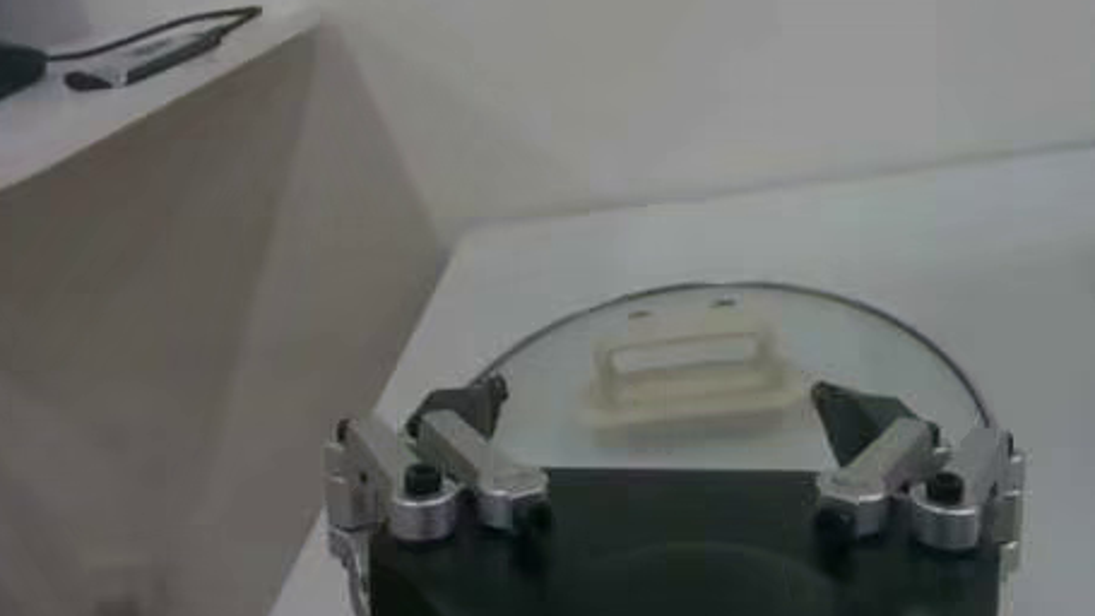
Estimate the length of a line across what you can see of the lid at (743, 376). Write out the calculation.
True size ≈ 26.7 cm
Edges: (487, 372), (968, 380)
Size in pixels = √((968 - 487)² + (380 - 372)²) = 481 px
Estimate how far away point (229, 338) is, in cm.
73.8
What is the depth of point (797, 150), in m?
0.634
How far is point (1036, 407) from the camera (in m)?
0.379
